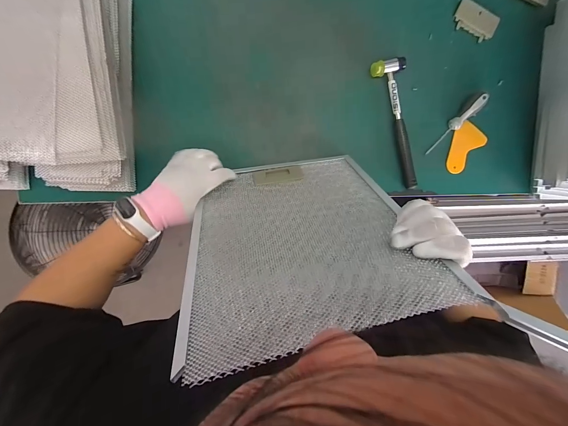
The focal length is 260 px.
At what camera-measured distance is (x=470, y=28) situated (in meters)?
0.506

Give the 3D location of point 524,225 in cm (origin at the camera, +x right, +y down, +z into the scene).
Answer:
(69.0, 3.6, 75.0)

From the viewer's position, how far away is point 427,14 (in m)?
0.505

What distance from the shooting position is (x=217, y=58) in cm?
49.2

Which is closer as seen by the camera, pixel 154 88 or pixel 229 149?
pixel 154 88

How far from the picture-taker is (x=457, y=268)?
10.31 inches

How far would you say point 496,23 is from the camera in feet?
1.623

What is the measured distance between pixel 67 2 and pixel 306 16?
36.4 centimetres

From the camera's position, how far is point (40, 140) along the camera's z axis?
373mm

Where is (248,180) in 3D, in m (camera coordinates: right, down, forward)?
(-0.062, -0.058, 0.460)

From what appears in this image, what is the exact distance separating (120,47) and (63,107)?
5.25 inches

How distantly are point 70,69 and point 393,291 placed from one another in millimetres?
507

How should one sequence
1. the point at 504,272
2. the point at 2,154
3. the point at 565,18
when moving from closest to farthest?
the point at 2,154, the point at 565,18, the point at 504,272

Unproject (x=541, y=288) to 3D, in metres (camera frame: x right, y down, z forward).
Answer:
(0.916, 0.270, 0.932)

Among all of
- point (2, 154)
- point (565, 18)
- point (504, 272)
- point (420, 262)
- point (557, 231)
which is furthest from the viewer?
point (504, 272)

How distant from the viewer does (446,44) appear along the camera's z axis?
508 millimetres

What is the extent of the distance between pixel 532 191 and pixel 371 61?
409mm

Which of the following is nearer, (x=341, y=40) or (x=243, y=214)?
(x=243, y=214)

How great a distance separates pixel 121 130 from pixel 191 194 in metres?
0.144

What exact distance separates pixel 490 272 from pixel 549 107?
31.67 inches

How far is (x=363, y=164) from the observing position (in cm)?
53.0

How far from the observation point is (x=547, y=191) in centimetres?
48.6
